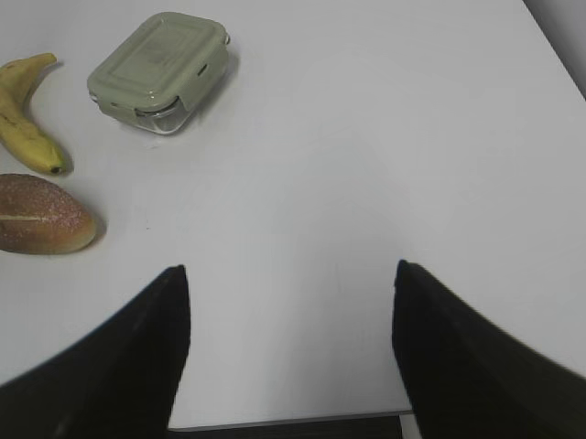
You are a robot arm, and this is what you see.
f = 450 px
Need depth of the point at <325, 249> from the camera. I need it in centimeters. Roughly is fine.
37 centimetres

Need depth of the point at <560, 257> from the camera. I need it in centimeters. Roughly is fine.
34 centimetres

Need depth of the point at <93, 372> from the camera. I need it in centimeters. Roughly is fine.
7 centimetres

